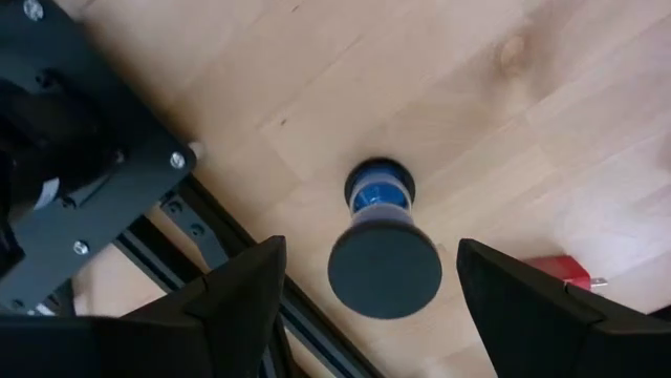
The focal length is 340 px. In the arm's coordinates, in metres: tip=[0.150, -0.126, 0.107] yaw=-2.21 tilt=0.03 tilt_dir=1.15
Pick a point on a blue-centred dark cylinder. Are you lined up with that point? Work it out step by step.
Blue-centred dark cylinder: pixel (383, 252)
Where the gripper would land: (367, 226)
Offset right in the picture ≈ 0.006 m
Offset up in the picture ≈ -0.010 m
Picture right, in the arm's axes = (cos(yaw), sin(yaw)) = (cos(-2.21), sin(-2.21)) = (-0.597, -0.803)
Picture up, in the arm's axes = (-sin(yaw), cos(yaw)) = (0.803, -0.597)
Move = offset right · picture right + offset up · picture up = 0.006 · (-0.597, -0.803) + (-0.010) · (0.803, -0.597) = (-0.012, 0.001) m
Target = tip + move = (0.150, -0.126) + (-0.012, 0.001) = (0.138, -0.125) m
Length of the move = √((-0.012)² + 0.001²) = 0.012 m
Lined up (within 0.02 m)? 0.012 < 0.02, so yes
